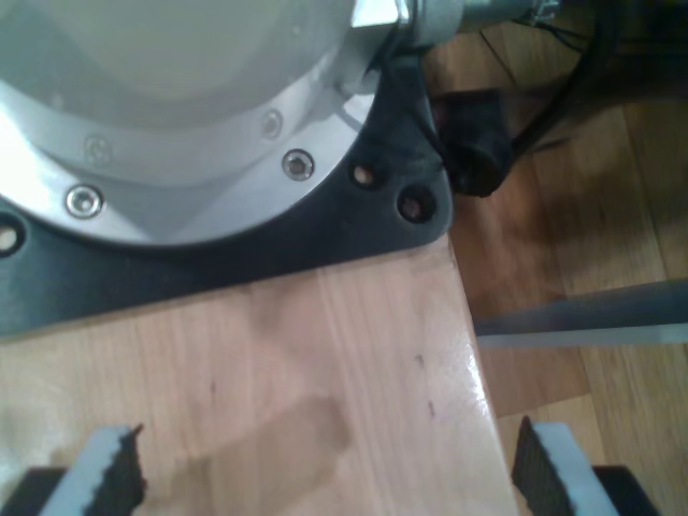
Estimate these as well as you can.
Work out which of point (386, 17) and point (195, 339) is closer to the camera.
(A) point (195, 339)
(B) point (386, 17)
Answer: B
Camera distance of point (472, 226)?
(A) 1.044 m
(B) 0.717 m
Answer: A
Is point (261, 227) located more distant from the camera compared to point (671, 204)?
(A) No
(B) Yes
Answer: A
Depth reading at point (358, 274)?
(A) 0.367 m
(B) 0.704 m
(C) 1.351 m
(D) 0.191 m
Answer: D
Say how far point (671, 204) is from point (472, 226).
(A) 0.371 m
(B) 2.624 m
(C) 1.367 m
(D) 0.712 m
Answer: A
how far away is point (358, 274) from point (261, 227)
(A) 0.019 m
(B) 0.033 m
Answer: B
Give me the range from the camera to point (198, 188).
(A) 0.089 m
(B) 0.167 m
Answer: B
